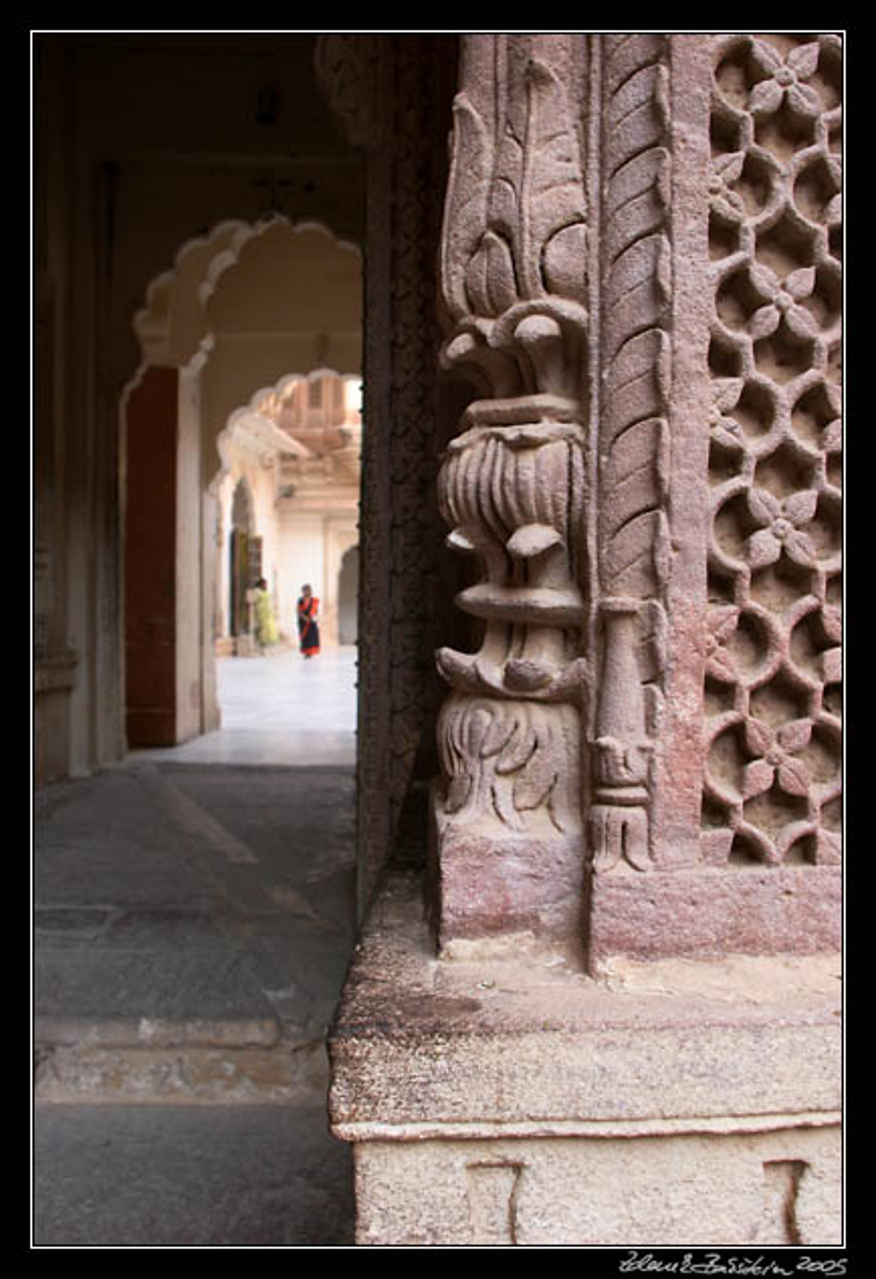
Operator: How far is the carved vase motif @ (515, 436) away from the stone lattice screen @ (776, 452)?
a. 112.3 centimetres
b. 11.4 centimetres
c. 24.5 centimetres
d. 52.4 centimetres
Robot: c.
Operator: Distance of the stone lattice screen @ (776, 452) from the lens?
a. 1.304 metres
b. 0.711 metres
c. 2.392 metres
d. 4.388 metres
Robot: a.
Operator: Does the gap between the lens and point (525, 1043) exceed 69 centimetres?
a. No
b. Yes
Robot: b.
